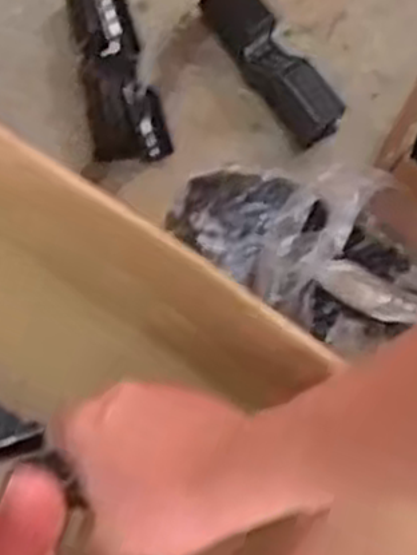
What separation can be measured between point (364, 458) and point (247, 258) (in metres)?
0.24

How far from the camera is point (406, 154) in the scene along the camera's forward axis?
60.7 cm

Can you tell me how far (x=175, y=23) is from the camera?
0.73 metres

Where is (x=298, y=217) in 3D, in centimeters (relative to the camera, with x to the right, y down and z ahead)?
(5.6, -3.8, 64.0)

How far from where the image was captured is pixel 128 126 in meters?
0.69

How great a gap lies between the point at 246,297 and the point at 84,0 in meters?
0.29

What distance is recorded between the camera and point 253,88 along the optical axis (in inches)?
28.24

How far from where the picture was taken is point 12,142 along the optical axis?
1.798ft

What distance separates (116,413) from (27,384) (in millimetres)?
139

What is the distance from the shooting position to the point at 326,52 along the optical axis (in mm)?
736

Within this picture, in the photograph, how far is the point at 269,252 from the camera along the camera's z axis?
0.62 m

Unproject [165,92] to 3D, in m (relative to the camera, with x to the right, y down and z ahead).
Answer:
(-0.030, -0.130, 0.710)

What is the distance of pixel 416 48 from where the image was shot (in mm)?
740

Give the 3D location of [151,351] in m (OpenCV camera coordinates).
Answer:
(-0.035, 0.045, 0.638)

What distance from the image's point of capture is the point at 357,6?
0.75 meters
